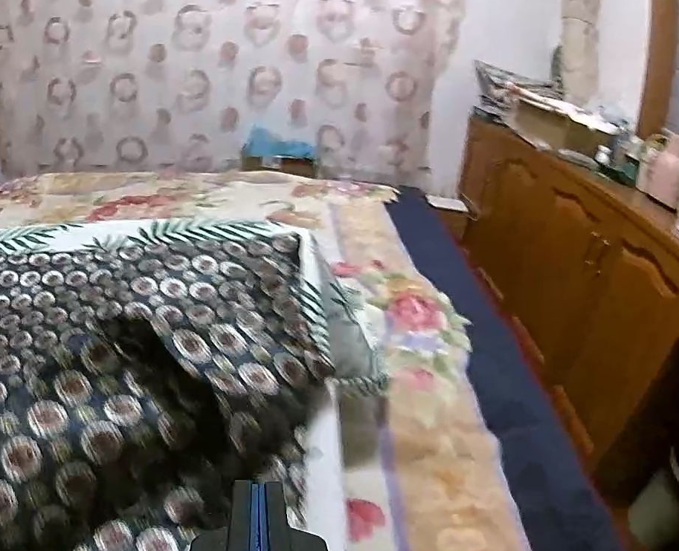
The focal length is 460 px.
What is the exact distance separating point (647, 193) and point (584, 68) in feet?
2.25

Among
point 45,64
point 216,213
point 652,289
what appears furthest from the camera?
point 45,64

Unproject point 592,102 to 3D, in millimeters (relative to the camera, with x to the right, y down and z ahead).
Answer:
(1031, -747, 1647)

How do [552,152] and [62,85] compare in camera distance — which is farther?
[62,85]

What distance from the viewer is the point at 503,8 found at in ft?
6.25

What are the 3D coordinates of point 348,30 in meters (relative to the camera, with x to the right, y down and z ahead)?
(0.080, -1.100, 1.925)

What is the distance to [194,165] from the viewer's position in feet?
7.01

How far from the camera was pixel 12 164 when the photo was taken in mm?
2029

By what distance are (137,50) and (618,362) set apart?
2.19 meters

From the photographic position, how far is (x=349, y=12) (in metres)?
1.89

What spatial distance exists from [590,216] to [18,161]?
2499 millimetres

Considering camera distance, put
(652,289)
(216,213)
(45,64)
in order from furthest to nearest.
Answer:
1. (45,64)
2. (216,213)
3. (652,289)

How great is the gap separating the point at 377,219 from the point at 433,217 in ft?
0.64

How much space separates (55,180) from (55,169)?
2.344 ft

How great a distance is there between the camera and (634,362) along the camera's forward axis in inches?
39.82

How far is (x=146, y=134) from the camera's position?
6.727 ft

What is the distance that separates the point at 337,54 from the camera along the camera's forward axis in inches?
77.78

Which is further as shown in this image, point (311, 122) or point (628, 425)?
point (311, 122)

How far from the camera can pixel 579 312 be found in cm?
126.1

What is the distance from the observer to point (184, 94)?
2.00 m

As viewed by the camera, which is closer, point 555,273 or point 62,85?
point 555,273

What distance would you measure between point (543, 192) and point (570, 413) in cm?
71.0

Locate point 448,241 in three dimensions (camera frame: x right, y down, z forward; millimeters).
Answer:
(297, -99, 1277)
